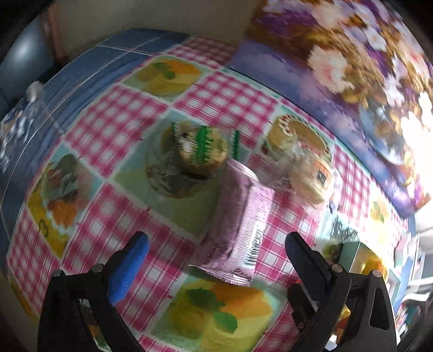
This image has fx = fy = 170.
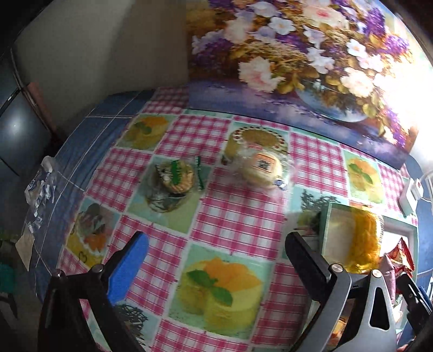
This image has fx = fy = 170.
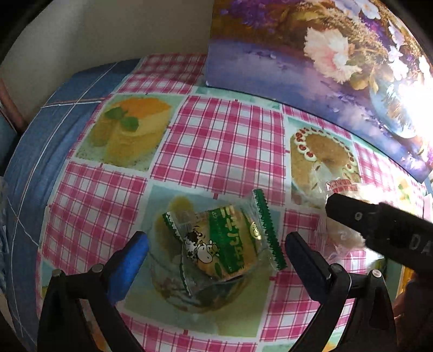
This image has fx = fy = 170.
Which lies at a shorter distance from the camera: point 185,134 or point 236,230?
point 236,230
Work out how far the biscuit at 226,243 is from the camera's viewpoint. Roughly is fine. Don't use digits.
ten centimetres
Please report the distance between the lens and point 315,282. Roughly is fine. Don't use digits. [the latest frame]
six centimetres
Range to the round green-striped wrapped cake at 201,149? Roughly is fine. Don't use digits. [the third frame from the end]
sixteen centimetres
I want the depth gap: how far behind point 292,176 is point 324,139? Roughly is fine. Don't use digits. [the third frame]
two centimetres
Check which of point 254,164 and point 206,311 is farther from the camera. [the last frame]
point 254,164
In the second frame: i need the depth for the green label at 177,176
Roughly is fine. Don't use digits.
twenty-five centimetres
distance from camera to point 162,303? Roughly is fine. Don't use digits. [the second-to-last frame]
eighteen centimetres
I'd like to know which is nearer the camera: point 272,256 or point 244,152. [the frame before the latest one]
point 272,256
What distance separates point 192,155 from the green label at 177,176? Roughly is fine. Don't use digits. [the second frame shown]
six centimetres
